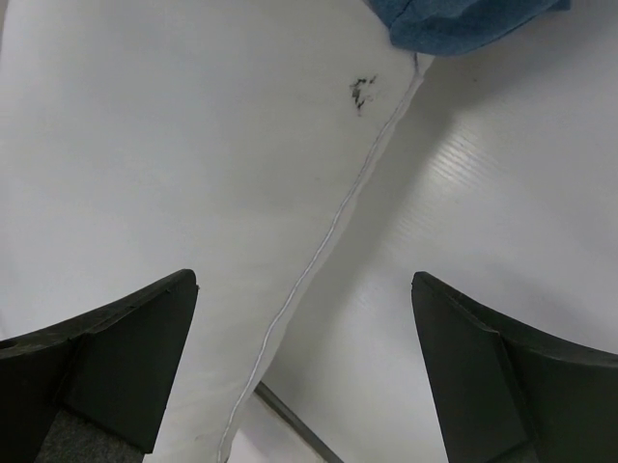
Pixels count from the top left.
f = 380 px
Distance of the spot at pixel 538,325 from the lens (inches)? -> The z-distance from the camera to the spot at pixel 538,325 is 11 inches.
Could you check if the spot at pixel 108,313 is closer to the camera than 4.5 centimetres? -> no
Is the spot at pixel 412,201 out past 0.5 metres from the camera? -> no
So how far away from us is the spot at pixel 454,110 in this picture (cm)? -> The camera sees the spot at pixel 454,110 at a depth of 30 centimetres.
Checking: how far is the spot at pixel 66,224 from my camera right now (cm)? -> Relative to the camera, the spot at pixel 66,224 sits at a depth of 26 centimetres.
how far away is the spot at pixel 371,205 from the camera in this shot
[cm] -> Seen from the camera, the spot at pixel 371,205 lies at a depth of 33 centimetres.
